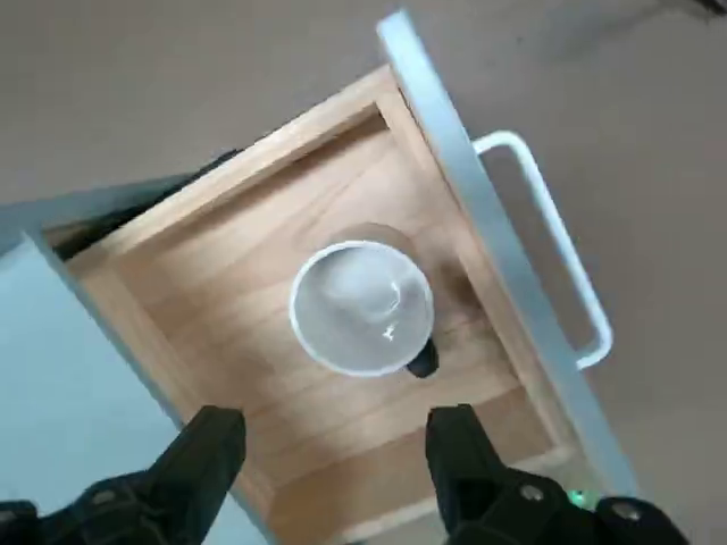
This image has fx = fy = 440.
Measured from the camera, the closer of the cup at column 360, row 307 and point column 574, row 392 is point column 574, row 392.
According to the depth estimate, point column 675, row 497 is 62.2cm from the camera.
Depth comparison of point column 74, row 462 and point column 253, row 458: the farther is point column 253, row 458.
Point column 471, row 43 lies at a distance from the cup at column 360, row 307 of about 31.4cm.
